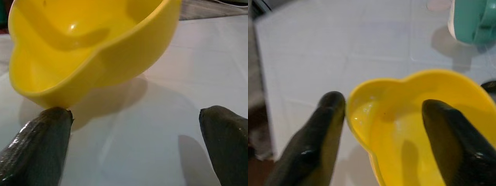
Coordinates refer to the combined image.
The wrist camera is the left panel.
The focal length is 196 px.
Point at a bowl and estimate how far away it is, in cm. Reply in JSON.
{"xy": [89, 36], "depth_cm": 16.5}
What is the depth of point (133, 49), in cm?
9.1
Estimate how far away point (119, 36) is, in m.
0.084
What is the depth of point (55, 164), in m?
0.077
